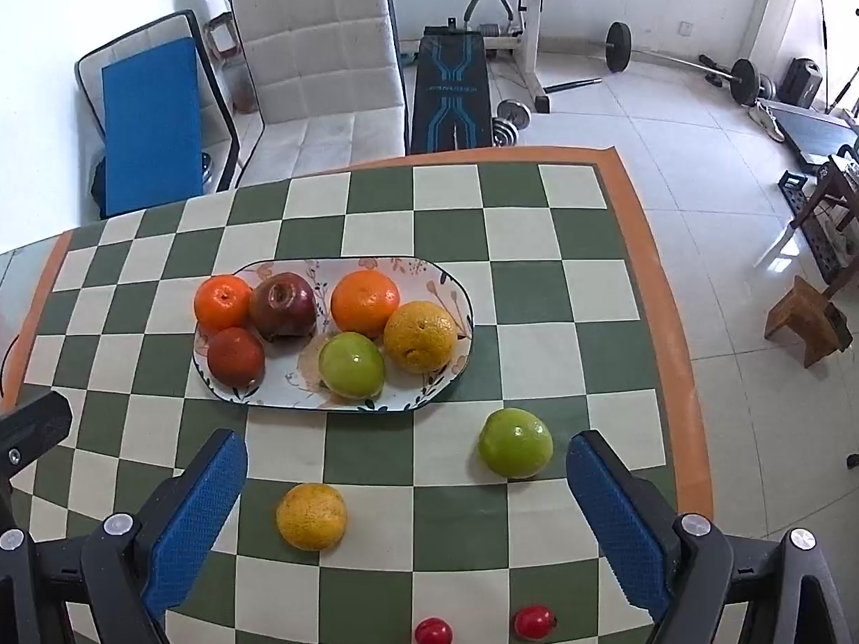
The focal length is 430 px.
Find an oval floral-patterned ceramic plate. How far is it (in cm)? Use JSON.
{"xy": [443, 278], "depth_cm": 40.7}
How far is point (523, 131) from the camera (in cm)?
159.6
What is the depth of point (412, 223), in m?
0.477
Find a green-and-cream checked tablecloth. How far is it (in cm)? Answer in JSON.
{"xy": [450, 205], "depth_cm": 48.5}
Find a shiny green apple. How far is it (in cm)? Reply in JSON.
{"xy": [516, 443], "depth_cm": 30.7}
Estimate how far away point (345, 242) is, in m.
0.473
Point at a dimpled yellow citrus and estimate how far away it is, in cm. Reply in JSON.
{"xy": [312, 516], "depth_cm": 29.2}
